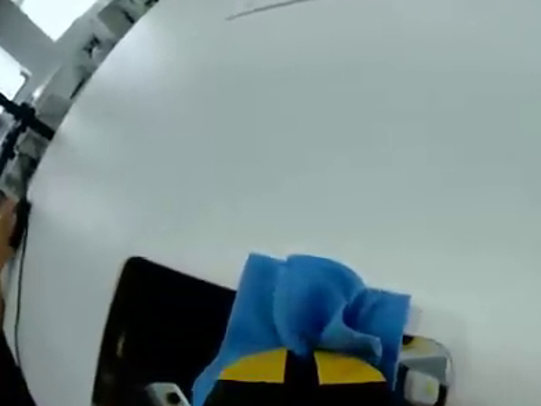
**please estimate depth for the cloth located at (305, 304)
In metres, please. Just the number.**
0.105

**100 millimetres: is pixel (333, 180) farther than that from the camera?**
Yes

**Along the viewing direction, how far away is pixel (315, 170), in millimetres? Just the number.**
174

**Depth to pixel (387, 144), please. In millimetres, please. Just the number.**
160

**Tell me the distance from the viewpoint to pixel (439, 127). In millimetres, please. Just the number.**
150

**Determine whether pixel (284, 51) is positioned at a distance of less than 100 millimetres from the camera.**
No

